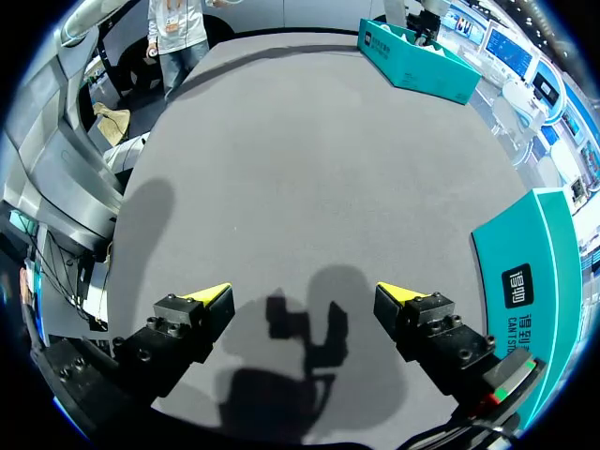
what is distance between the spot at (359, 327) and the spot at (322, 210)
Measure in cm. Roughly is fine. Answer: Approximately 15 cm
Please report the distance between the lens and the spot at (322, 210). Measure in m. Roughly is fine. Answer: Approximately 0.25 m
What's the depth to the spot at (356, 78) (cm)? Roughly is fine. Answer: Approximately 42 cm
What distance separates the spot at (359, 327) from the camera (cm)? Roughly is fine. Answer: Approximately 19 cm
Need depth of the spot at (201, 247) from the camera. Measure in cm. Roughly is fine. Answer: Approximately 23 cm
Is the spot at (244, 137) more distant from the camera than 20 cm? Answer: Yes
